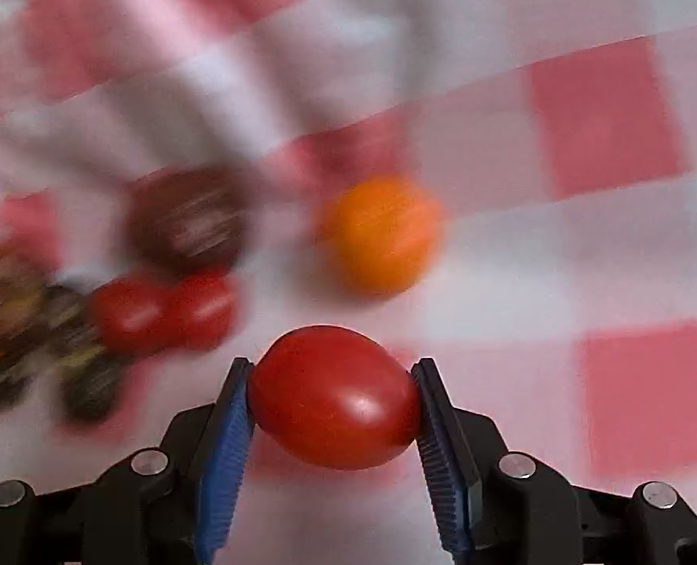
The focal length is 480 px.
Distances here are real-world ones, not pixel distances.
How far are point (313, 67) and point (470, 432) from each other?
5.80 inches

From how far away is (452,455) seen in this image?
3.29 inches

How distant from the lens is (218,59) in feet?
0.577

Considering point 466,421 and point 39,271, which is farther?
point 39,271

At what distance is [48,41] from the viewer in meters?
0.173

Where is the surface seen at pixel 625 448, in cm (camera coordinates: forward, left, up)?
(12.6, -8.5, -5.2)

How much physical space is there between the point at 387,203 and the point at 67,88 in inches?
6.53

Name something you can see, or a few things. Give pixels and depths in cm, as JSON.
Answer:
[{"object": "tomato", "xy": [335, 409], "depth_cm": 9.8}]

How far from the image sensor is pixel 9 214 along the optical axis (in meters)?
0.274

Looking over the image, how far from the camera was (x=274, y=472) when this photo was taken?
0.514ft

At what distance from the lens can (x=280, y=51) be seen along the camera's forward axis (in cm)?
17.3

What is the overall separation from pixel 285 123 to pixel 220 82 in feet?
0.112

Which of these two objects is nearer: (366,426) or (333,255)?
(366,426)

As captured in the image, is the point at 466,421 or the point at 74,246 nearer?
the point at 466,421

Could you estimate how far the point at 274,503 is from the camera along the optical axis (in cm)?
14.8

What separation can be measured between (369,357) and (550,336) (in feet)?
0.281

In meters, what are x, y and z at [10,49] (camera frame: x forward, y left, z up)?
(0.178, 0.170, 0.115)

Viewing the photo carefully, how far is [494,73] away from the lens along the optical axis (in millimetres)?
167
